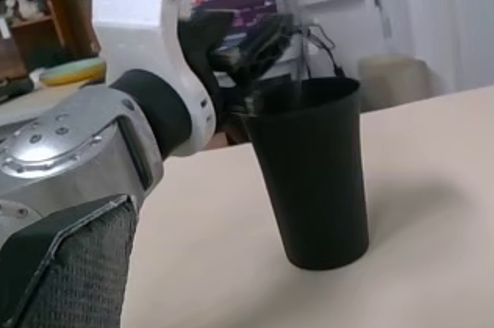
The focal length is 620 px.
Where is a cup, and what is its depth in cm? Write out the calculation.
Location: (318, 160)
Opposite edges: (265, 177), (361, 171)
Apparent span = √((361 - 265)² + (177 - 171)²) = 96 px
True span ≈ 6.1 cm
Distance from the camera = focal length · true span / apparent span = 620 · 6.1 / 96 = 39.4 cm
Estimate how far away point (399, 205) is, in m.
0.464
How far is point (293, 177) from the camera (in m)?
0.374
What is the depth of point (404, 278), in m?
0.375
